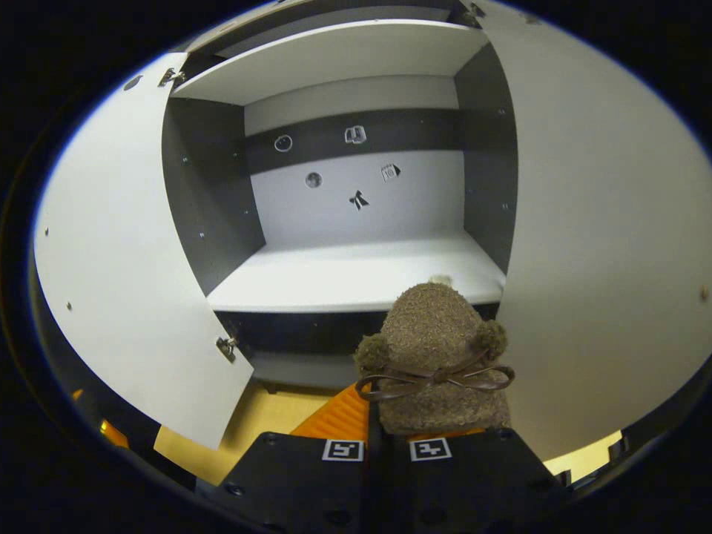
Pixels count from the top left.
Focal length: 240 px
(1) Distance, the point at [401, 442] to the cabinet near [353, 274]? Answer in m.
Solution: My estimate is 0.317 meters.
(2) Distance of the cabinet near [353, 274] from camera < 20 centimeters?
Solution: No.
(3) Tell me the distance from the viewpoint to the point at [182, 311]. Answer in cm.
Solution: The camera is 27.8 centimeters from the point at [182, 311].
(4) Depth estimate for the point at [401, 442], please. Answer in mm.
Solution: That's 67 millimeters.
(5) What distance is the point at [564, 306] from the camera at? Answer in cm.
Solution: The point at [564, 306] sits about 14.7 centimeters away.
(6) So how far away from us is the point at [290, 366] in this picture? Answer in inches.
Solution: That's 16.4 inches.
